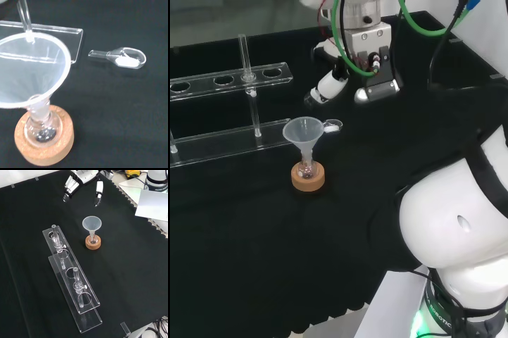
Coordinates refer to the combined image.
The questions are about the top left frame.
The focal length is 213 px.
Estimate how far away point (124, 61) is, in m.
0.400
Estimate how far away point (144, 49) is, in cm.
43.1
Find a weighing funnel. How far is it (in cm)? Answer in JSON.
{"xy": [126, 58], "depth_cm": 40.0}
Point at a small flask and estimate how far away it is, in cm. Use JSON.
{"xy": [41, 129], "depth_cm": 27.4}
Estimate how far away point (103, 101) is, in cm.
35.8
